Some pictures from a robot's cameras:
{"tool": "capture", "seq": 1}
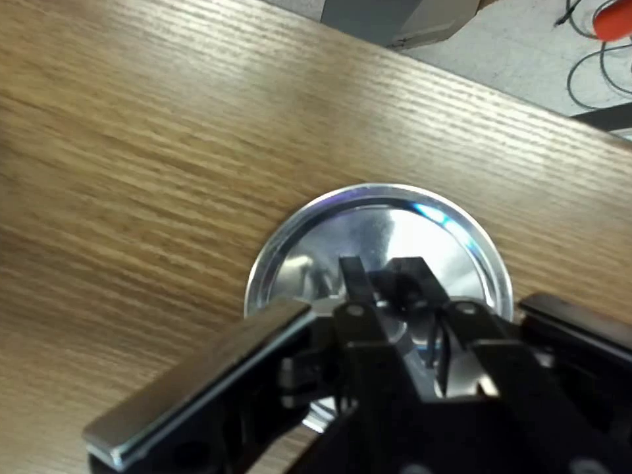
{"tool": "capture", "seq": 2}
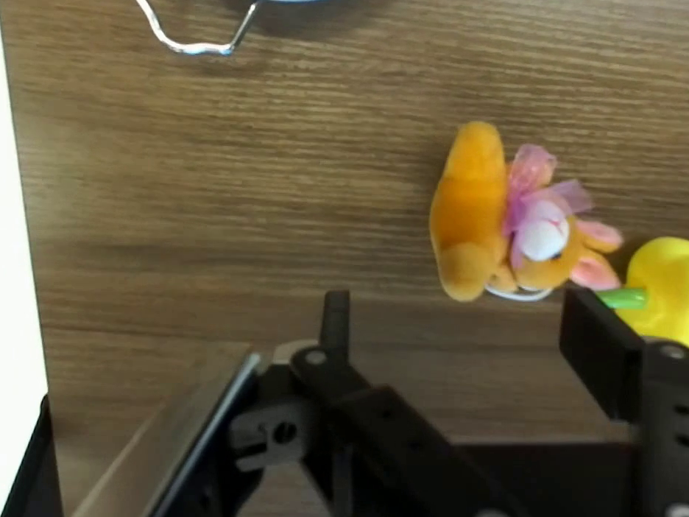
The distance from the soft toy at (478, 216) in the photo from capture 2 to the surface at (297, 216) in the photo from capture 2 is 7.1 centimetres.
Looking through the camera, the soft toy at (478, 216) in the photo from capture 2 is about 18.1 centimetres away.
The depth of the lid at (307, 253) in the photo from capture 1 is 17.5 centimetres.
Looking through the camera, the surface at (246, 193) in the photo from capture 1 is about 17.5 centimetres away.
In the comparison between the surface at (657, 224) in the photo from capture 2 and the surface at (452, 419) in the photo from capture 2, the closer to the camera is the surface at (657, 224) in the photo from capture 2.
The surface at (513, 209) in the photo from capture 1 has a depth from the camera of 17.9 centimetres.
